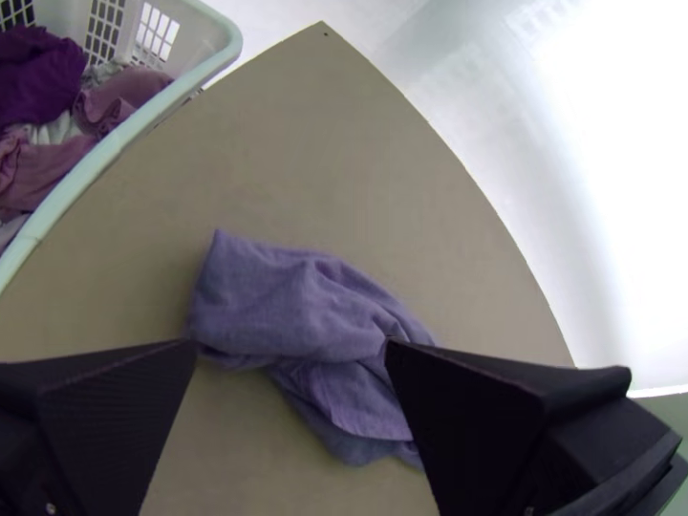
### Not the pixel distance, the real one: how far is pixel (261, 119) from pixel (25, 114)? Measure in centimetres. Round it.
Roughly 29 centimetres

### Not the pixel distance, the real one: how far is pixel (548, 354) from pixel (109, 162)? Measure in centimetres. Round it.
Roughly 80 centimetres

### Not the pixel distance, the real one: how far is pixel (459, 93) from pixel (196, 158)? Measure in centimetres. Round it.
Roughly 42 centimetres

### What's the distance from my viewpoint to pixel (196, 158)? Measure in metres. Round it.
Roughly 0.25 metres

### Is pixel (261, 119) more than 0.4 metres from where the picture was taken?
Nope

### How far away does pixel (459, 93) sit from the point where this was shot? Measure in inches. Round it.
Roughly 18 inches

